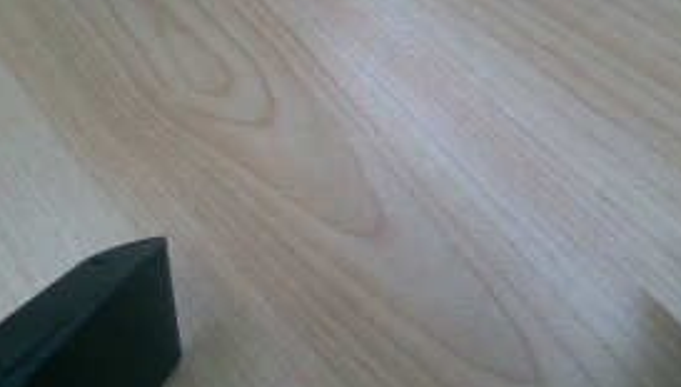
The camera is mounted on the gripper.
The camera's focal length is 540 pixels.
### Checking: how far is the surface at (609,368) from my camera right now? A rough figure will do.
It's roughly 8 cm from the lens.

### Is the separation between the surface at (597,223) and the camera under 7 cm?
No.

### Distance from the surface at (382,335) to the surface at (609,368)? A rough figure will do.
About 4 cm apart.

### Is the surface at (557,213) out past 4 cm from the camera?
Yes.

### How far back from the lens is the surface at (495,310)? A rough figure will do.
Its depth is about 8 cm.

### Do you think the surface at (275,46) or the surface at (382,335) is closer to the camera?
the surface at (382,335)

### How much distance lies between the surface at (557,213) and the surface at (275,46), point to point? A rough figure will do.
Estimated: 7 cm.

